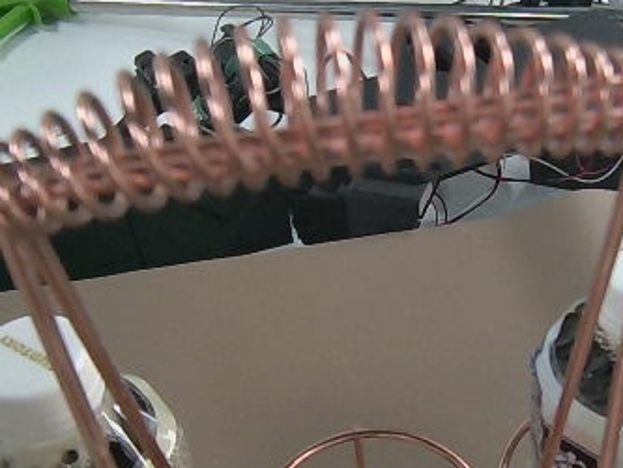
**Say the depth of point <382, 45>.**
Around 119 mm.

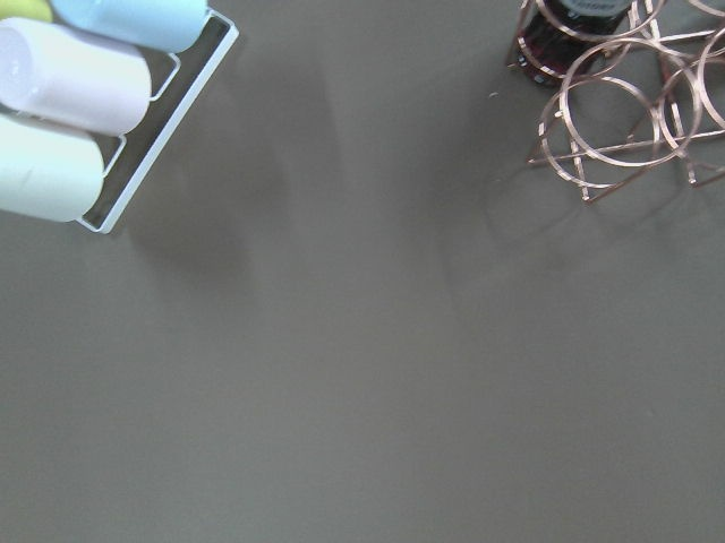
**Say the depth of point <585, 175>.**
Around 448 mm.

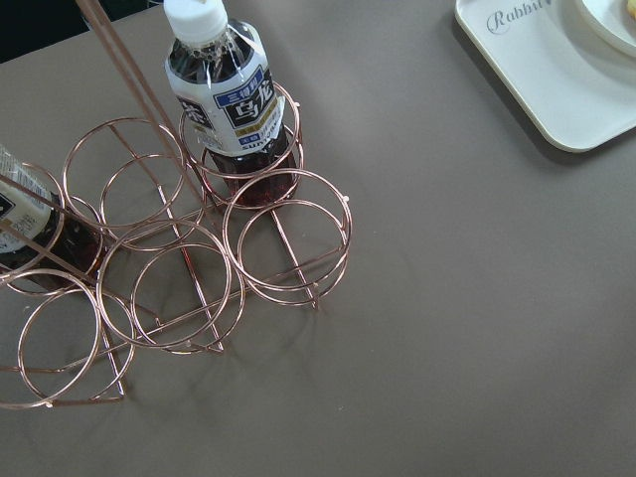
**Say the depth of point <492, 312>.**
Around 405 mm.

